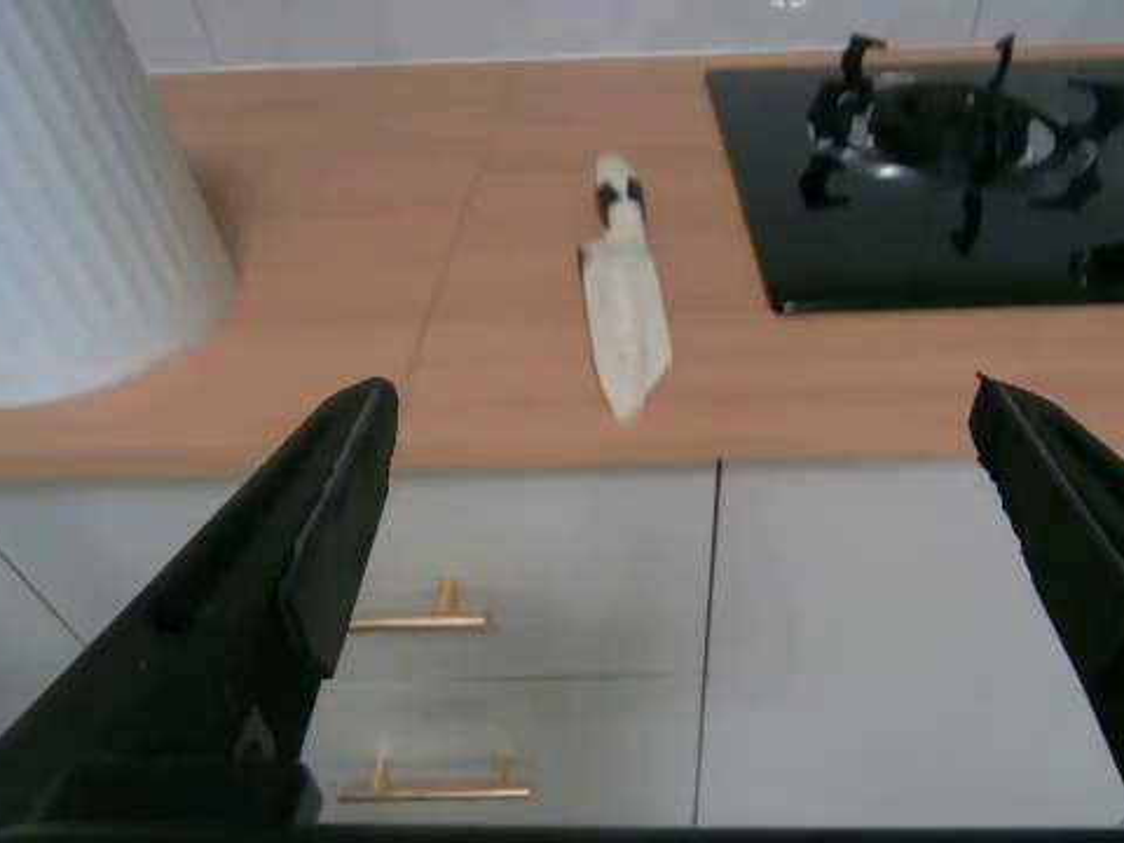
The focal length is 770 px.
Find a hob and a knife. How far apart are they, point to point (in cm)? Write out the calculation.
Hob: at (989, 141), depth ~ 55.9 cm
Knife: at (619, 279), depth ~ 43.1 cm
Gap across the image ~ 29.6 cm
Depth gap = 55.9 - 43.1 = 12.8 cm
Straight-line distance = sqrt(gap across the image**2 + depth gap**2) = sqrt(29.6**2 + 12.8**2) = 32.2 cm
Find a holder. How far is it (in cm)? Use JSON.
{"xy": [29, 211], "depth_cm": 32.7}
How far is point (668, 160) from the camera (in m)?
0.579
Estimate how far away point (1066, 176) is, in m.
0.543
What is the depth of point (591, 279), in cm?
43.6
